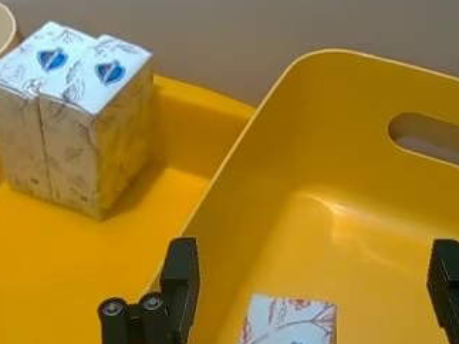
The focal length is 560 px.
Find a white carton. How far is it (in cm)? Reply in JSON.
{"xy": [12, 81], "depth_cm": 29.6}
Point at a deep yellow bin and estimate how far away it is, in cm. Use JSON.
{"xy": [321, 209], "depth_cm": 38.0}
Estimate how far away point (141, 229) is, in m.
0.358
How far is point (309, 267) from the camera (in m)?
0.352
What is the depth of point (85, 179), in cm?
33.0
